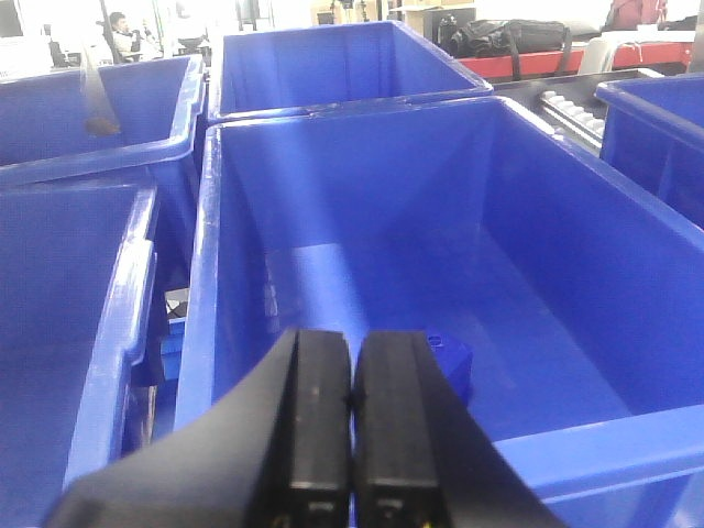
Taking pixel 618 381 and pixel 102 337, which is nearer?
pixel 102 337

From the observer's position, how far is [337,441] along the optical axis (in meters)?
0.088

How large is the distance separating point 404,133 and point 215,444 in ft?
1.945

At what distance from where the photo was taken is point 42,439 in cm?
46.1

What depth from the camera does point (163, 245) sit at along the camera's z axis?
0.515m

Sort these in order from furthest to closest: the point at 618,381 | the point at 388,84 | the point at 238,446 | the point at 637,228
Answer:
the point at 388,84 → the point at 618,381 → the point at 637,228 → the point at 238,446

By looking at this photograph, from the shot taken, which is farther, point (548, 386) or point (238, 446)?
point (548, 386)

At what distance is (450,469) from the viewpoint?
7.4 centimetres

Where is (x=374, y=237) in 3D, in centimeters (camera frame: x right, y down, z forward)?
(4.4, -0.5, 69.8)

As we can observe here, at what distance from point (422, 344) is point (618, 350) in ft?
1.371

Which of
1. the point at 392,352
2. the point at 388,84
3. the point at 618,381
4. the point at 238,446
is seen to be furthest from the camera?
the point at 388,84

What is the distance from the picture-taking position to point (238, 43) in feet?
3.305

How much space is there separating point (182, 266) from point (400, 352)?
1.552ft

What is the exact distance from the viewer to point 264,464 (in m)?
0.069

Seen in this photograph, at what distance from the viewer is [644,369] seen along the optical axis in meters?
0.433

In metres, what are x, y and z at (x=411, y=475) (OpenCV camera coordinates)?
(0.009, 0.031, 0.073)

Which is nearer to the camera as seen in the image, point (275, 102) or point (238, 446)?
point (238, 446)

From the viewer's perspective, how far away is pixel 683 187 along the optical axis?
21.89 inches

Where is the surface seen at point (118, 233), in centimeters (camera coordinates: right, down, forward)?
(-20.9, -0.7, 51.2)

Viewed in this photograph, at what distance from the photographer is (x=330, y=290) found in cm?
61.7

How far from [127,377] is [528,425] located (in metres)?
0.319

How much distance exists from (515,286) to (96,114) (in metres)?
0.580

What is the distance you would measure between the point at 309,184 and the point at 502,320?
26.7 cm
